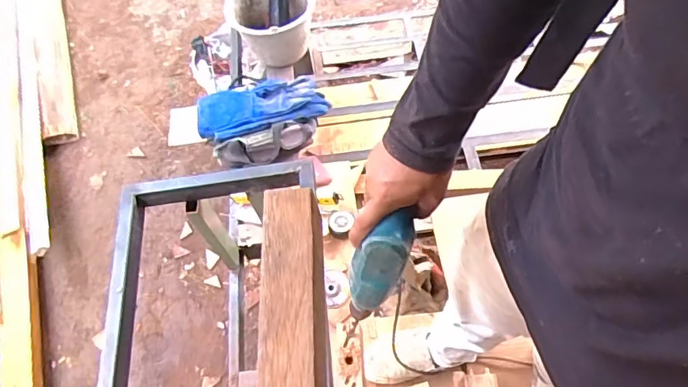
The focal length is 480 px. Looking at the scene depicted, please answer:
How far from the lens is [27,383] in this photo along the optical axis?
5.741 feet

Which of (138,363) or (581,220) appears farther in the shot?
(138,363)

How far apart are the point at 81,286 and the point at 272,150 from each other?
1165 mm

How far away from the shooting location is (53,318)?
191.1cm

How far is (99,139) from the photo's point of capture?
2.265m

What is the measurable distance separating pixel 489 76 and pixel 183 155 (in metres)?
2.031

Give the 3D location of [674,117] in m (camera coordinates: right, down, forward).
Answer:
(0.157, -0.036, 0.230)

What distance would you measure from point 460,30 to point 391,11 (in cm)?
237.0

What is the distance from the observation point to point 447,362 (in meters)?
1.048

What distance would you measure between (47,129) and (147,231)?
705 millimetres

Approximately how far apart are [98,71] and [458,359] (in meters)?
2.264

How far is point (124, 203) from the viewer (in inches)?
38.81

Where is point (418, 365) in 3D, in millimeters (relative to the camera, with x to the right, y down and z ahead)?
(170, 391, 1094)

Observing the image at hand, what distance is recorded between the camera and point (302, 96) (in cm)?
143.0

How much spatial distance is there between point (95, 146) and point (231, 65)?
0.816m

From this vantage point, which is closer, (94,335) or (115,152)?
(94,335)

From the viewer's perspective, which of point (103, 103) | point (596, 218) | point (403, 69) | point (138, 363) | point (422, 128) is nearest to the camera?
point (596, 218)

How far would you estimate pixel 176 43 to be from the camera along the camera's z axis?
2547 mm

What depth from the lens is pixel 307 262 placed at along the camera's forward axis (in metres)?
0.322

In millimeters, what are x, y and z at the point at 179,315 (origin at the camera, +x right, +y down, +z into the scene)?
(-655, 486, 1917)

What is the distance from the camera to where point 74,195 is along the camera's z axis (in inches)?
85.37

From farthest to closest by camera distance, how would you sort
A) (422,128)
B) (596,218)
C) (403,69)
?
(403,69), (422,128), (596,218)
